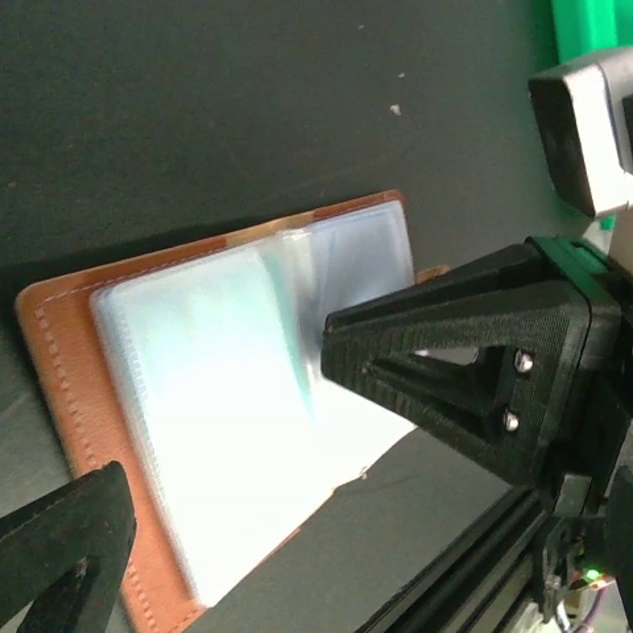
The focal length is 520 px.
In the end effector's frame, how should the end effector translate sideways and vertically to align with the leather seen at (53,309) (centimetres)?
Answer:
Left by 7.4 cm and up by 2.2 cm.
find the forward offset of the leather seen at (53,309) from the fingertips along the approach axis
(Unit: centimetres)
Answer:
~3.6 cm.
